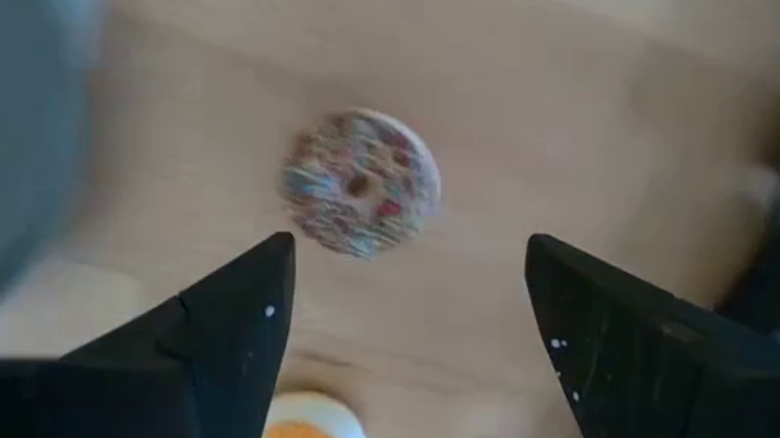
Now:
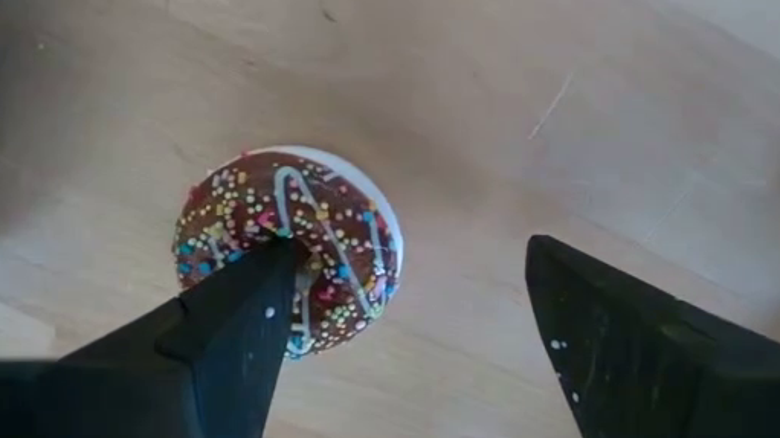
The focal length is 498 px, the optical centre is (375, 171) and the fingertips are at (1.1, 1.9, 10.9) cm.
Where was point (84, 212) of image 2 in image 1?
[161, 191]
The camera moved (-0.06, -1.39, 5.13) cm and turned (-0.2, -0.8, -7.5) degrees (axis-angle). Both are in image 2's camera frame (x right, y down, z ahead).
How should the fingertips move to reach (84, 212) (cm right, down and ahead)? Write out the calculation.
Same point in image 1: (161, 191)
Lens distortion: small
Corrected for the turn = (161, 191) rotated by (0.2, 0.8, 7.5) degrees = (169, 162)
Shift in x = 169 - 84 = 85 px
Pixels from centre = 169 - 375 = -206 px
Depth = (focal length × move right - pixels from centre × move ahead) / shift = (498 × (-0.06) - (-206) × 5.13) / 85 = (-29.88 - (-1056.78)) / 85 = 1026.9 / 85 = 12.1 cm
Right of the camera = (x - centre x) × depth / focal length = (84 - 375) × 12.1 / 498 = -7.1 cm
Down from the camera = (y - centre y) × depth / focal length = (212 - 171) × 12.1 / 498 = 1.0 cm
Offset = (right, down, depth) - fingertips = (-7.1, 1.0, 12.1) - (1.1, 1.9, 10.9) = (-8.2, -0.9, 1.2) cm
Would the fingertips close on that exact spot? no
